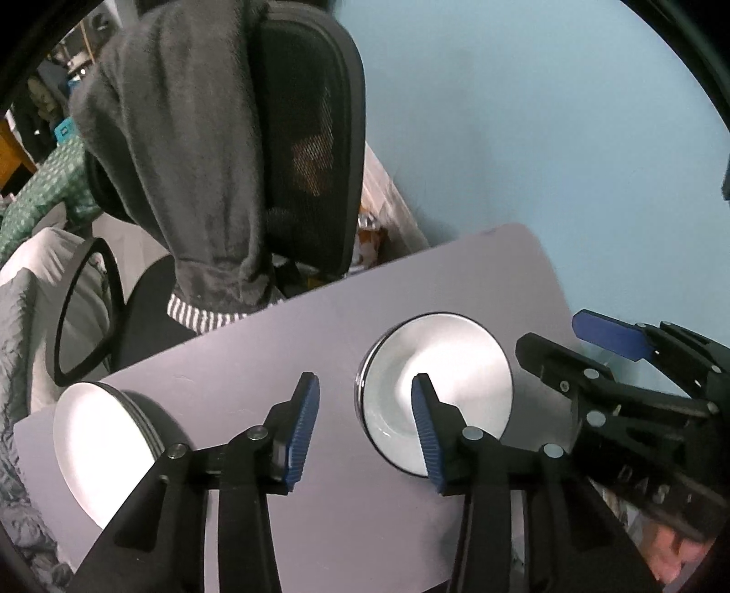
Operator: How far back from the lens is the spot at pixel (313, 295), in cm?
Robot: I'd estimate 26.1 centimeters.
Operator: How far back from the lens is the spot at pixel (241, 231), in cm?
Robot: I'd estimate 34.4 centimeters.
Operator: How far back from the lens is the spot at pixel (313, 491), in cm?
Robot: I'd estimate 22.0 centimeters.
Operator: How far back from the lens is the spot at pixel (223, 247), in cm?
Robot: I'd estimate 37.4 centimeters.
